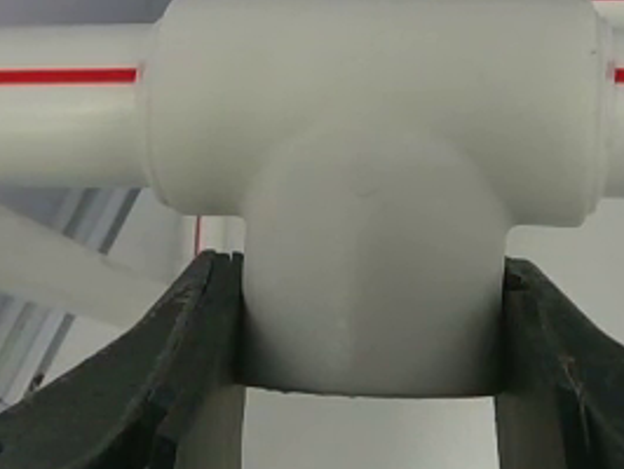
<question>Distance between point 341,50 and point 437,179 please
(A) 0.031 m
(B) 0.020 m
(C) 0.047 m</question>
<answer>(B) 0.020 m</answer>
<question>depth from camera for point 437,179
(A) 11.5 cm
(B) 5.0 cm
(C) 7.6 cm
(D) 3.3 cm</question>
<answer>(A) 11.5 cm</answer>
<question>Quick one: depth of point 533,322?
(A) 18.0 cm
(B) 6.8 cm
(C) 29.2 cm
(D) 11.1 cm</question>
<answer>(D) 11.1 cm</answer>
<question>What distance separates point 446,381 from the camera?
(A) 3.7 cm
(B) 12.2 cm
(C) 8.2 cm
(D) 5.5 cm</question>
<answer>(B) 12.2 cm</answer>
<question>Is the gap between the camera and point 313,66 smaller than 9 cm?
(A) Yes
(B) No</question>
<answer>(B) No</answer>
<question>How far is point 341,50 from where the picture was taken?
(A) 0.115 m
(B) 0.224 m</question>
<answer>(A) 0.115 m</answer>
